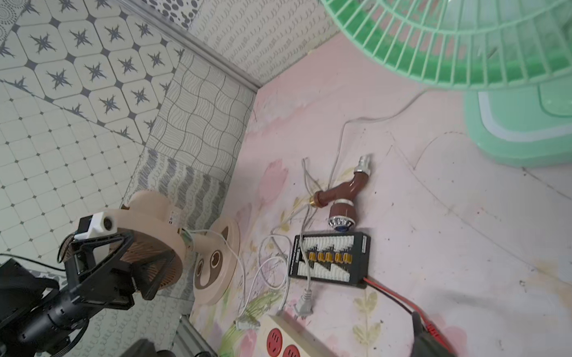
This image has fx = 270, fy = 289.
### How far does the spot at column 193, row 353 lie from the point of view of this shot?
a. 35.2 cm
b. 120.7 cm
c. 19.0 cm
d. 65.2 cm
d

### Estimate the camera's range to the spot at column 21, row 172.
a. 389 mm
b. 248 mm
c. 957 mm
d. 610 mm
d

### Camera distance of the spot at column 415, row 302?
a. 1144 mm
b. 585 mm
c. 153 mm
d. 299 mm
d

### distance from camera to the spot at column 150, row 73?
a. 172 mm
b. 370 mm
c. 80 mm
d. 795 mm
d

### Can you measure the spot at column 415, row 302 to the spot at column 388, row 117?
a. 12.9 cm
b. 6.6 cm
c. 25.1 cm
c

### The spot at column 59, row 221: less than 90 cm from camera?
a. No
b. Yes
b

